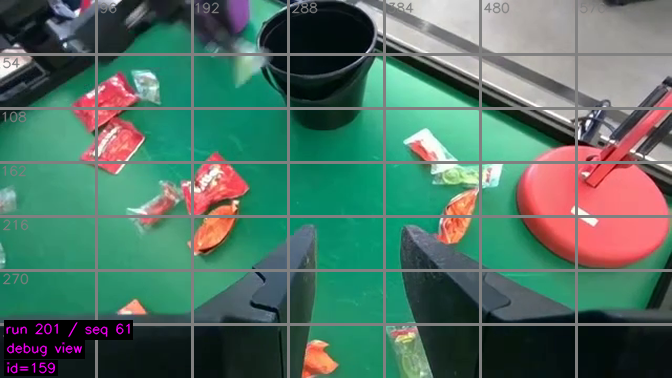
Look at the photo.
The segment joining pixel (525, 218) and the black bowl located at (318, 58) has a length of 355 mm.
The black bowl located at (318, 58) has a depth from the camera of 511 mm.
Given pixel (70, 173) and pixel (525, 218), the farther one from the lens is pixel (70, 173).
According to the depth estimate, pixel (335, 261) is 393 mm from the camera.
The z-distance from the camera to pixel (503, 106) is 472 mm.
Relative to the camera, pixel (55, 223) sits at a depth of 447 mm.
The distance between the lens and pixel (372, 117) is 493 mm.
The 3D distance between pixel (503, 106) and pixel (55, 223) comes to 624 mm.
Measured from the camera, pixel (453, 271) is 74 mm away.
